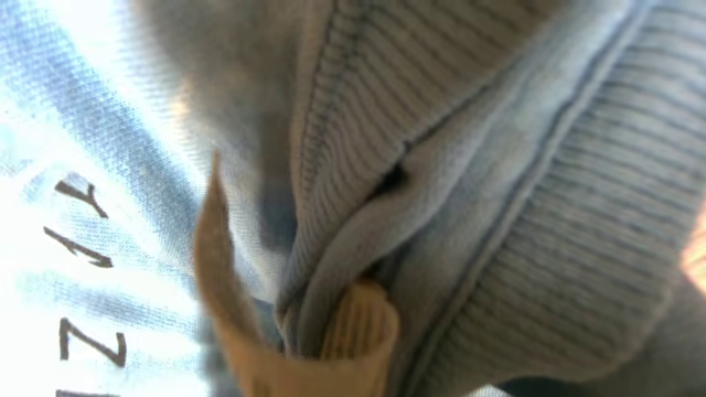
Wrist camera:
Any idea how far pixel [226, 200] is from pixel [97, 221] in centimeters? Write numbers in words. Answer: Five centimetres.
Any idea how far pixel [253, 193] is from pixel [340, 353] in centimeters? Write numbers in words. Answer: Five centimetres.
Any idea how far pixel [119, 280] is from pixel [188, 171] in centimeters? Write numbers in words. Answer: Six centimetres.
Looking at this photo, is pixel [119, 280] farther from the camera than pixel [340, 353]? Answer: Yes.
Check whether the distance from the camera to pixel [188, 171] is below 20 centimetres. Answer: Yes.
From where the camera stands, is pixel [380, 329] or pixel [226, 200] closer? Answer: Pixel [380, 329].
